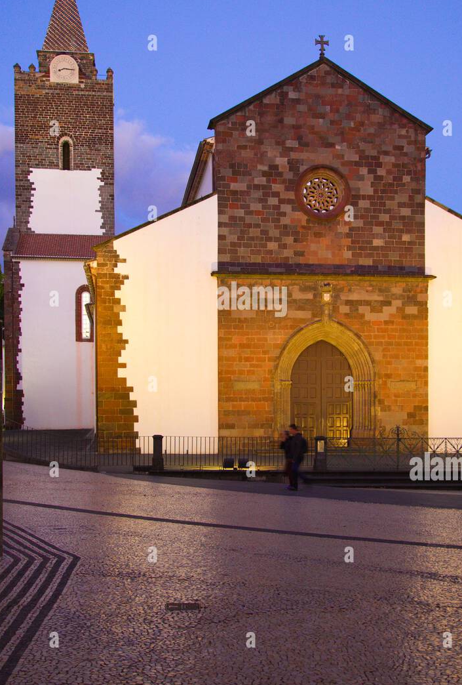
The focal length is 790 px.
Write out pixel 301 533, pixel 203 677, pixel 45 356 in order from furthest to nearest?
pixel 45 356 > pixel 301 533 > pixel 203 677

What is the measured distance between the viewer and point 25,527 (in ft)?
36.7

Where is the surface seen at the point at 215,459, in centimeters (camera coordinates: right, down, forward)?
(-42, 317, 2140)

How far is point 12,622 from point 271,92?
19.8m

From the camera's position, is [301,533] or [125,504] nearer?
[301,533]

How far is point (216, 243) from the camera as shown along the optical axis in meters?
23.3

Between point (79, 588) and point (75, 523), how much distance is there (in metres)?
3.77

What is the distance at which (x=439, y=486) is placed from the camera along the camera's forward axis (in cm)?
1858

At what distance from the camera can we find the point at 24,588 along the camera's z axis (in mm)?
7845

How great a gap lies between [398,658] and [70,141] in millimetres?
35645

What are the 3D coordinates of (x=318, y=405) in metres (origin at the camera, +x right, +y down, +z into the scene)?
(2.68, 1.92, 23.89)

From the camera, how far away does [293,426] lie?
16.6 meters

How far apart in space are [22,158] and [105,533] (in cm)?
3046

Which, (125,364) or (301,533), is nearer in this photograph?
(301,533)

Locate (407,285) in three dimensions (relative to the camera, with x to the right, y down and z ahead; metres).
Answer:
(5.37, -1.72, 23.69)

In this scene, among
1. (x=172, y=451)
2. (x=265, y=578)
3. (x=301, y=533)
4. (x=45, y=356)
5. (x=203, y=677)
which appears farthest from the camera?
(x=45, y=356)

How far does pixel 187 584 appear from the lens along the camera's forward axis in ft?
26.2

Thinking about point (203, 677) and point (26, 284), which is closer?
point (203, 677)

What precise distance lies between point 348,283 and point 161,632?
18.1 metres

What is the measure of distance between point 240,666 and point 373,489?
12.9 metres

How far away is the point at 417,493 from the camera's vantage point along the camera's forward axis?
55.6 ft

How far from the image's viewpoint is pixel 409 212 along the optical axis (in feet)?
78.7

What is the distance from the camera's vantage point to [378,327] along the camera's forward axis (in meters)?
23.6
